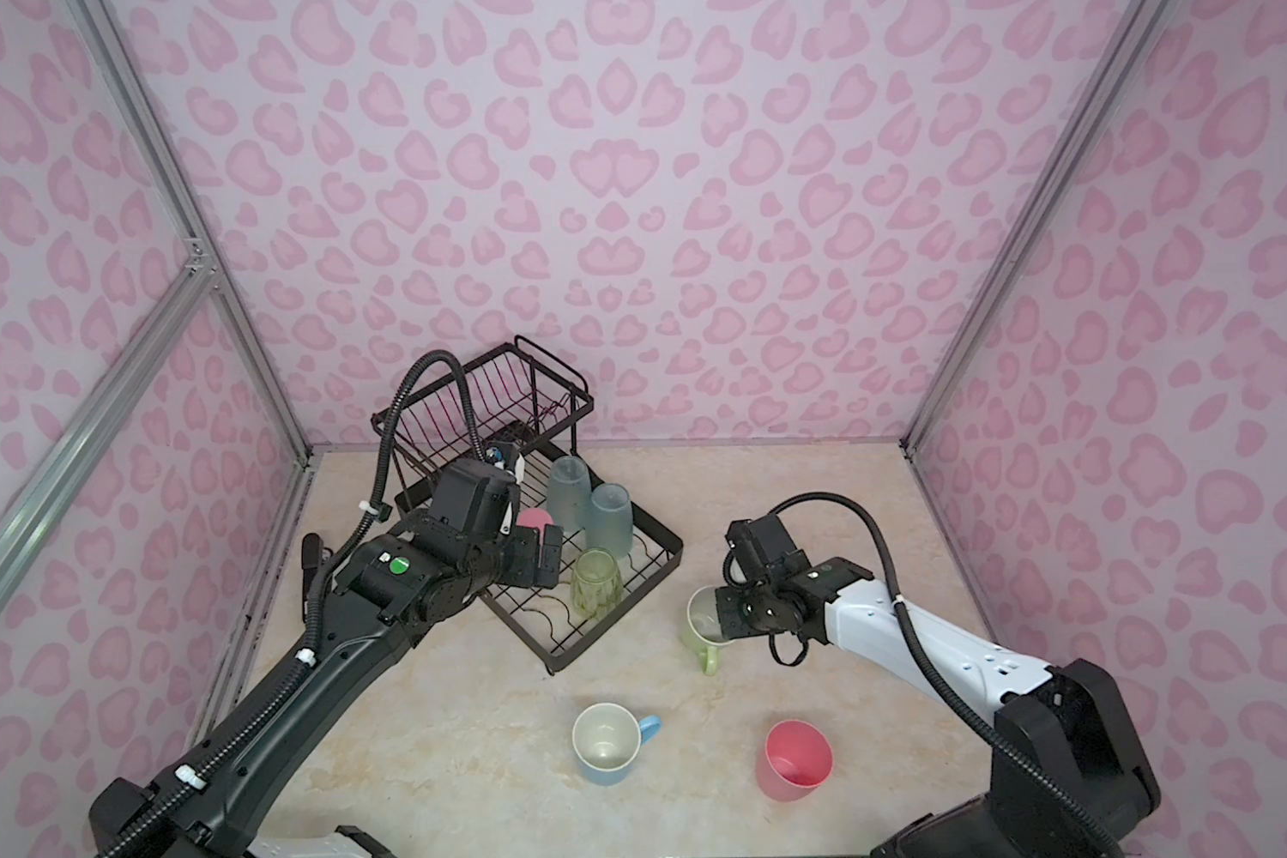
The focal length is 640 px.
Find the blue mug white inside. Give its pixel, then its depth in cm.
(607, 739), 86.0 cm
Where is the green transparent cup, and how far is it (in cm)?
(597, 582), 91.7 cm
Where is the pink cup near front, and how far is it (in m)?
(795, 759), 0.848 m
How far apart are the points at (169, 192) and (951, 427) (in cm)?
129.1
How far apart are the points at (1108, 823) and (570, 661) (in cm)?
60.5
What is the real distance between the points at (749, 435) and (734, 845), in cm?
73.4
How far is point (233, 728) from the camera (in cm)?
42.8
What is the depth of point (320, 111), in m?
0.82
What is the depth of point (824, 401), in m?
1.20
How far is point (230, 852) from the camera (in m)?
0.41
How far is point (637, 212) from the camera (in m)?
0.93
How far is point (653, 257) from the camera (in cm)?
98.8
